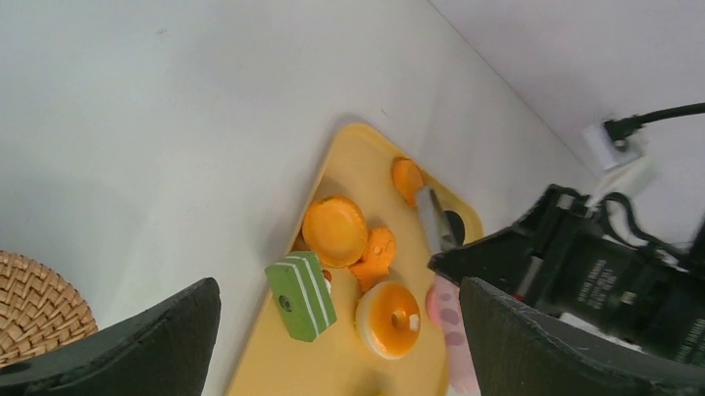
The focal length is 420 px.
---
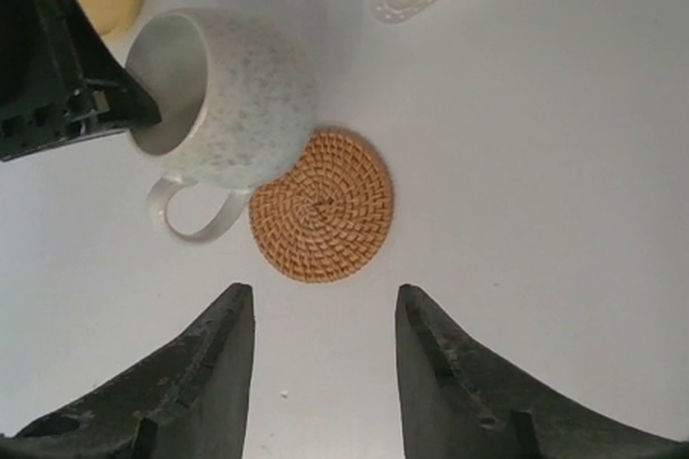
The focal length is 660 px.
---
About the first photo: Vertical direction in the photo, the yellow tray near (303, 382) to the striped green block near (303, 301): up.
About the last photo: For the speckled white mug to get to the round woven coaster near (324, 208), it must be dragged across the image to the right.
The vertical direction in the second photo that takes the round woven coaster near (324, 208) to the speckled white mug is up.
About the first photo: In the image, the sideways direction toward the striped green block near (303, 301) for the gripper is left.
